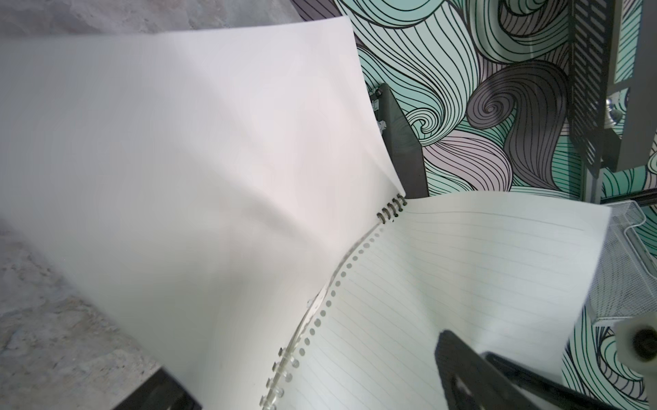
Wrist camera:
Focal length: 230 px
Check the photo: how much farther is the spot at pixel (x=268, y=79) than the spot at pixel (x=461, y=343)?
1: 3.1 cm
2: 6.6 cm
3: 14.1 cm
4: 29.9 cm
2: 6.6 cm
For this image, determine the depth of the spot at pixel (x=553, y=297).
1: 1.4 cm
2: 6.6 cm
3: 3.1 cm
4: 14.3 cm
4: 14.3 cm
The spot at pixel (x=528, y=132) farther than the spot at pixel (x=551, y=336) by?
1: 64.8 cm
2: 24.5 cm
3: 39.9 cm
3: 39.9 cm
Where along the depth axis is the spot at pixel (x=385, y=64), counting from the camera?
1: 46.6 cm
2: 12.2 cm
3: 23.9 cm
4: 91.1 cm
1: 46.6 cm
